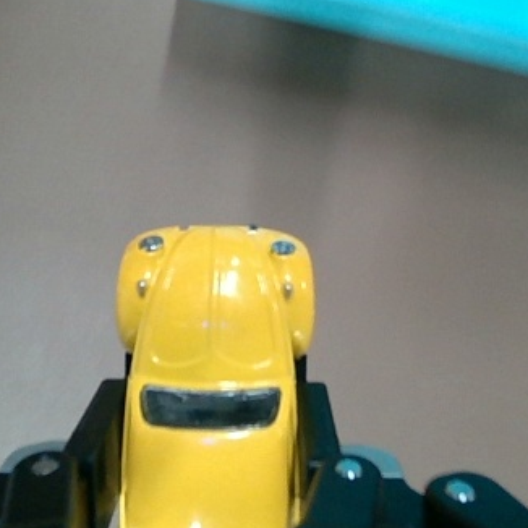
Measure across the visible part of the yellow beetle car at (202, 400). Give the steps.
True span ≈ 3.6 cm
Edges: (127, 400), (295, 402)
Span in pixels = sqrt((295 - 127)^2 + (402 - 400)^2) = 168 px
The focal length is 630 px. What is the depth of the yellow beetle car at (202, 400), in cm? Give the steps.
Depth = focal length * true span / span in pixels = 630 * 3.6 / 168 = 13.5 cm
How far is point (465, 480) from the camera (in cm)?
10.8
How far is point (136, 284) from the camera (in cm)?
14.7
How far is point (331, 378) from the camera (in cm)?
45.2
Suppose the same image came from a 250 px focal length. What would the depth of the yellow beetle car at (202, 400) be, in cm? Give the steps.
Depth = focal length * true span / span in pixels = 250 * 3.6 / 168 = 5.4 cm
